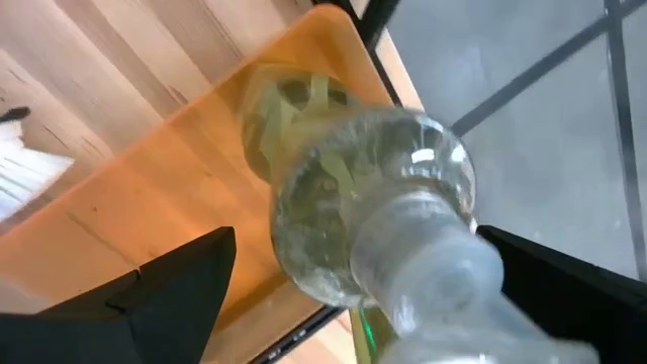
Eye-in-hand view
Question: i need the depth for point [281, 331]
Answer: 27.6 cm or so.

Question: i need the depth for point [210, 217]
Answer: 28.0 cm or so.

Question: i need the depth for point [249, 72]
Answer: 24.6 cm or so.

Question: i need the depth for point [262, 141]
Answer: 18.6 cm or so.

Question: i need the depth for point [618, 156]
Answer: 161.0 cm or so.

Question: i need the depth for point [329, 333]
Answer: 37.9 cm or so.

